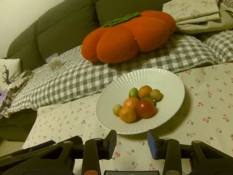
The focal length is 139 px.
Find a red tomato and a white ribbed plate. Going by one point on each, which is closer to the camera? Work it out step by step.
Red tomato: pixel (145, 108), depth: about 28.0 cm
White ribbed plate: pixel (161, 77), depth: about 35.2 cm
Compare the depths: 28.0 < 35.2
Closer to the camera: red tomato
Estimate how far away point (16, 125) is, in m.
0.668
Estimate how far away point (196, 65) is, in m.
0.348
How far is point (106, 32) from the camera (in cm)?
40.4
